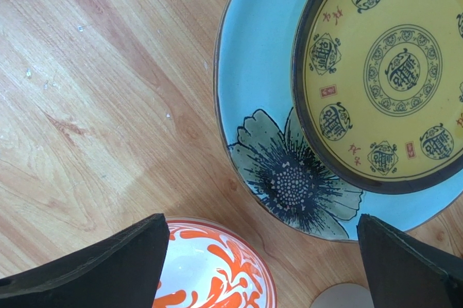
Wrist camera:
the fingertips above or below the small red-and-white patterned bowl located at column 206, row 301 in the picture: Above
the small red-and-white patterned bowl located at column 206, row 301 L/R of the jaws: Left
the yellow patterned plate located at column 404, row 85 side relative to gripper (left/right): Right
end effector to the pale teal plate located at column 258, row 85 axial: 8 cm
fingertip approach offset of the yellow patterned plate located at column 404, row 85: 10 cm
